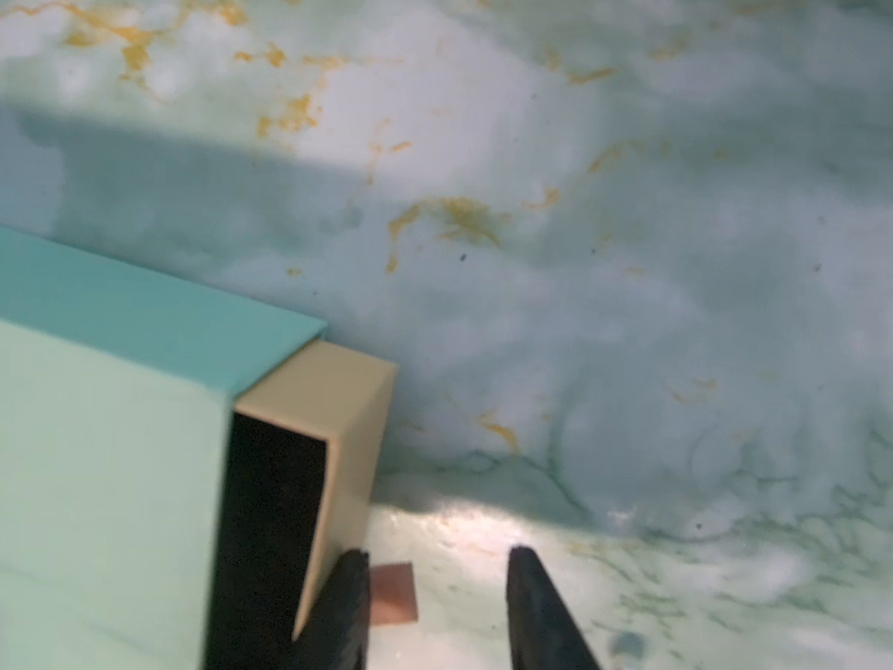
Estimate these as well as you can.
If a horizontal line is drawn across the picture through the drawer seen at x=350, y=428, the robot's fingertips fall below it.
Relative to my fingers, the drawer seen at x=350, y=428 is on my left.
